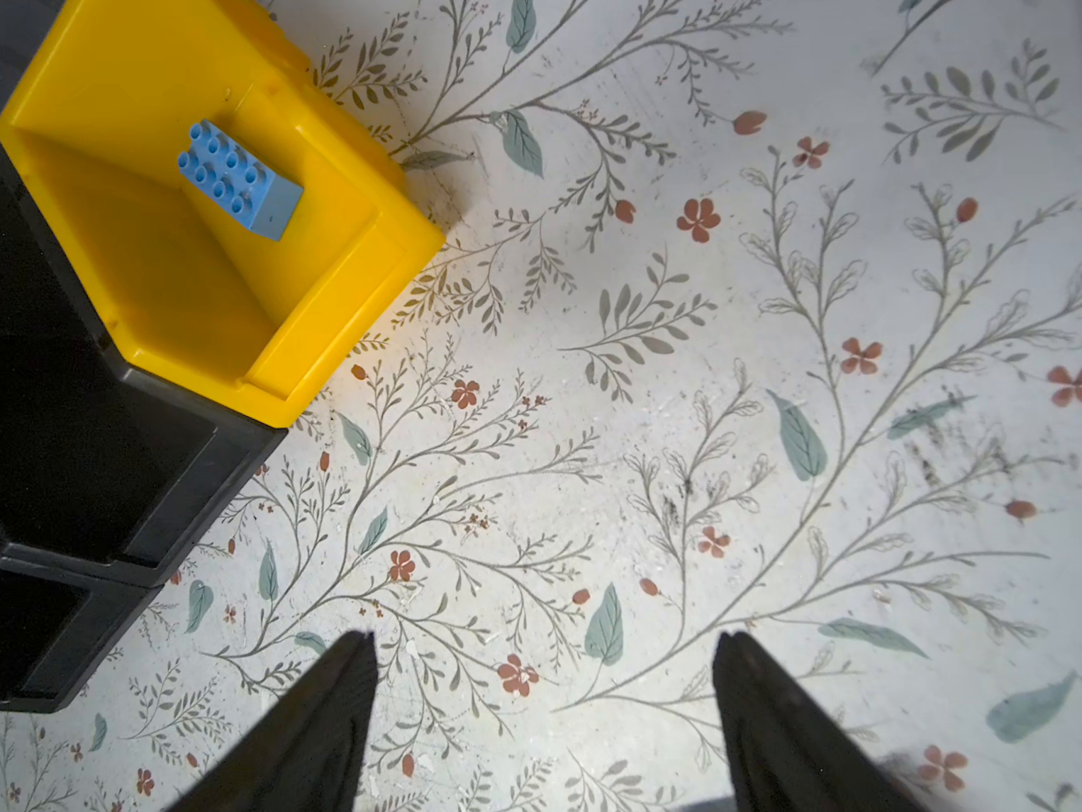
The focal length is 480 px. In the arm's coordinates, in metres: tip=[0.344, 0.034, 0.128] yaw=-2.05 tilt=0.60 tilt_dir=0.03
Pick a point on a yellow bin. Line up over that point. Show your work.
Yellow bin: pixel (406, 242)
Spot straight below the gripper: (641, 530)
Error right in the image ≈ -0.091 m
Error up in the image ≈ 0.113 m
Image right, in the arm's axes = (cos(yaw), sin(yaw)) = (cos(-2.05), sin(-2.05)) = (-0.461, -0.887)
Image up, in the arm's axes = (-sin(yaw), cos(yaw)) = (0.887, -0.461)
Move = error right * image right + error up * image up = -0.091 * (-0.461, -0.887) + 0.113 * (0.887, -0.461) = (0.142, 0.029) m
Goal = tip + move = (0.344, 0.034) + (0.142, 0.029) = (0.486, 0.063) m
Length of the move = sqrt(0.142^2 + 0.029^2) = 0.145 m
Lined up before the move (within 0.02 m)? 0.145 >= 0.02, so no
